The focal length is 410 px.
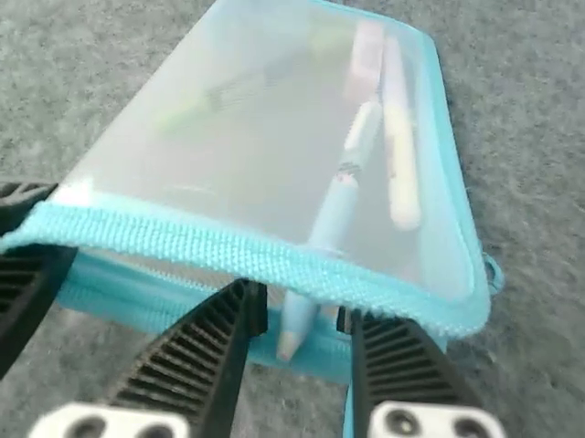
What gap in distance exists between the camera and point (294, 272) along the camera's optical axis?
0.327 ft

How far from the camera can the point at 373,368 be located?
0.09m

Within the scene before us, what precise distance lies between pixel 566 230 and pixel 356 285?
152mm

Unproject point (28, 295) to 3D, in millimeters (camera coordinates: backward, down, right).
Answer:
(-97, 18, -64)

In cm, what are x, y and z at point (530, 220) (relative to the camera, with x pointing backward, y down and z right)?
(-20.4, 0.0, 11.3)

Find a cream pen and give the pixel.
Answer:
(398,155)

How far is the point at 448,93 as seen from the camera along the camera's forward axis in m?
0.23

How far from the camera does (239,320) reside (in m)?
0.11

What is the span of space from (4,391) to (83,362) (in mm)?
36

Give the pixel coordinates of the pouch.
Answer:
(266, 137)

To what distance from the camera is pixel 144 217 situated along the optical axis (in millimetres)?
101

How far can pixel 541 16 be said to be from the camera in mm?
247

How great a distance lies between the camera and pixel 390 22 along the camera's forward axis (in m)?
0.25

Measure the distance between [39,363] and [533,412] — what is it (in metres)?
0.21

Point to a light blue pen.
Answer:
[334,229]

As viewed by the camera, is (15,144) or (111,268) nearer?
(111,268)

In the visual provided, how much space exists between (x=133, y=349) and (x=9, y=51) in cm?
19.4

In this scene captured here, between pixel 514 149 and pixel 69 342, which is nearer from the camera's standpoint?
pixel 69 342

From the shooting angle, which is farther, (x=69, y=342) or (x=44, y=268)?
(x=69, y=342)

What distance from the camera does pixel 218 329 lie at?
0.10m
